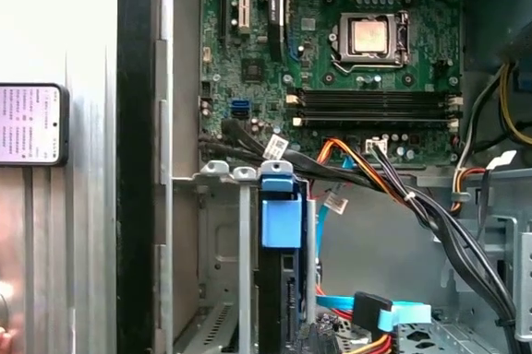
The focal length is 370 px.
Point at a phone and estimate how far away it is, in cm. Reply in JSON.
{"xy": [31, 123], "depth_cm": 34.3}
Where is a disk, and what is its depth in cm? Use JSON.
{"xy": [277, 289], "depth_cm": 20.7}
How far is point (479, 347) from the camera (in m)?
0.293
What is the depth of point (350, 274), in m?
0.363
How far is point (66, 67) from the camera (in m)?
0.355
